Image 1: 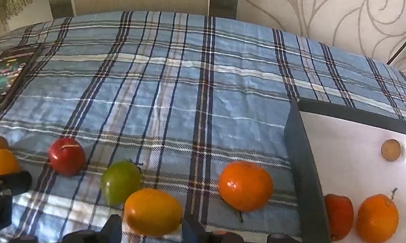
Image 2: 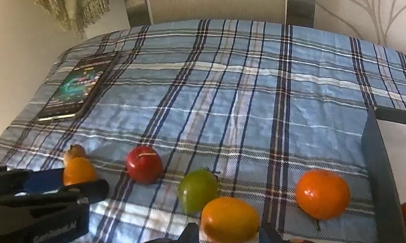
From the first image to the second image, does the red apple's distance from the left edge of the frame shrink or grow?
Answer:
grow
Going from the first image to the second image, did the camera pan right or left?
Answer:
left
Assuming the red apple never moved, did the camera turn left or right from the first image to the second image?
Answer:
left
